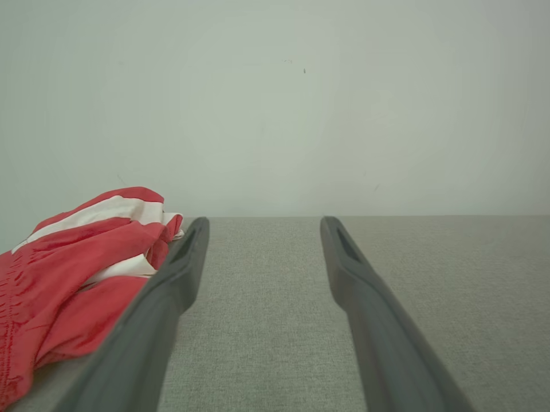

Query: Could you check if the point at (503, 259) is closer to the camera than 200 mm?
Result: No
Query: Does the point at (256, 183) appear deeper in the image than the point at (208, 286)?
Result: Yes
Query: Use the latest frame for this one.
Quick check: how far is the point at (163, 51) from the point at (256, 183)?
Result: 321 mm
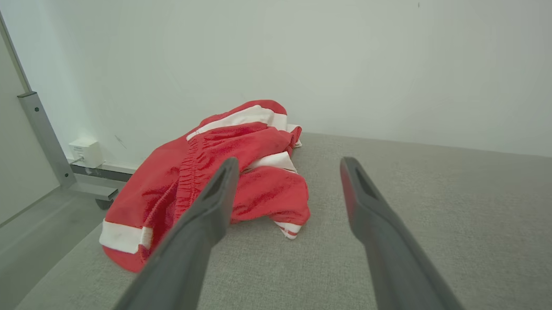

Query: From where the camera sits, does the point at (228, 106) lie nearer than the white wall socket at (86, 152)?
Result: Yes
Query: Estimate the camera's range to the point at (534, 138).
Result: 549 mm
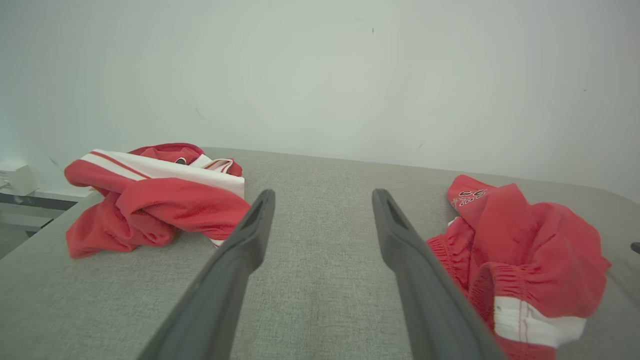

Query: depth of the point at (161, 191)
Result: 209 mm
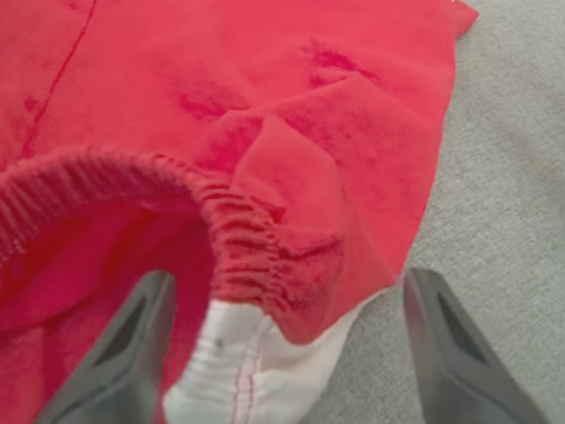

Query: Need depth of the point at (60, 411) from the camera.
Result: 74 mm
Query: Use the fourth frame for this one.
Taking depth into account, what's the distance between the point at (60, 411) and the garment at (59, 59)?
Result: 144 mm
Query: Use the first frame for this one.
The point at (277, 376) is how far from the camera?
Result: 213 mm
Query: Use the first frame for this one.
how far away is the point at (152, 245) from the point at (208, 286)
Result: 84 mm
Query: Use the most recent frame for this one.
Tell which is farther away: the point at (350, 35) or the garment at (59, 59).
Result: The point at (350, 35)
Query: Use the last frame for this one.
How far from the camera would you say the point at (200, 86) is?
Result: 200 mm
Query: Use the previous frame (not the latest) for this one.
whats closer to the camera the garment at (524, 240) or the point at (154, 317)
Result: The point at (154, 317)
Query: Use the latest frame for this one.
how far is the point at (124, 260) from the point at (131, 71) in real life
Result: 86 mm
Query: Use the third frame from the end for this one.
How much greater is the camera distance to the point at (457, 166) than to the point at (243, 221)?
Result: 81 mm
